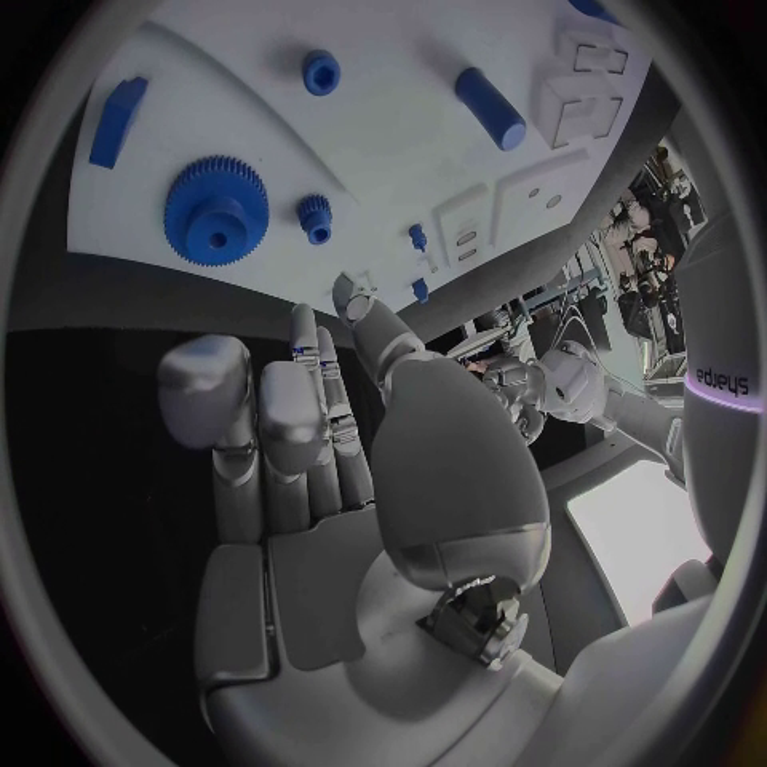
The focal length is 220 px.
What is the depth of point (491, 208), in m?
0.175
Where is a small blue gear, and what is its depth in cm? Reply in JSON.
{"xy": [315, 214], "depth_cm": 11.5}
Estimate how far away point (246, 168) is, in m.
0.076
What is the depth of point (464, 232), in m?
0.196
